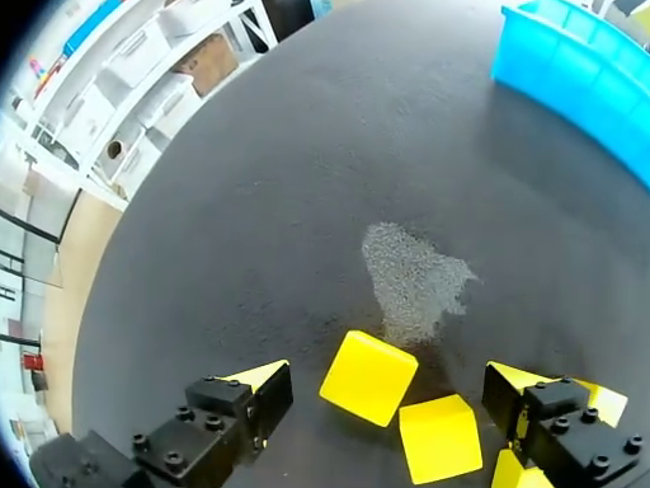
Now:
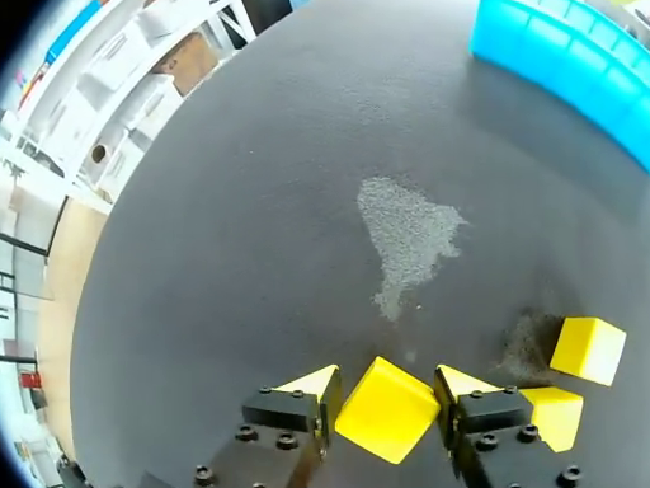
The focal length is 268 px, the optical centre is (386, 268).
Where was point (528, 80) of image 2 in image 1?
[552, 111]
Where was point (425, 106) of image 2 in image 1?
[441, 140]
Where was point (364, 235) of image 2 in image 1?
[367, 286]
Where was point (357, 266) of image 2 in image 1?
[358, 318]
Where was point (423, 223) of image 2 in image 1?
[429, 276]
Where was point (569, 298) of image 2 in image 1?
[575, 362]
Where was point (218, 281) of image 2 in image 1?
[219, 317]
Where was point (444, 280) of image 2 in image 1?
[447, 338]
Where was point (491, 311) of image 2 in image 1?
hidden
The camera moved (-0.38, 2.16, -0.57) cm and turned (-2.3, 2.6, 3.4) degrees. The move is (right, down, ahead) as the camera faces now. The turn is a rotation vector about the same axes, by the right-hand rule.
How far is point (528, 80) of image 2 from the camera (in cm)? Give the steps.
In image 1: (552, 111)
Lens distortion: too large to triangulate
Depth ≈ 16.3 cm
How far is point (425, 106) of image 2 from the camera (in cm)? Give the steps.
In image 1: (441, 140)
Lens distortion: too large to triangulate
Depth ≈ 15.6 cm
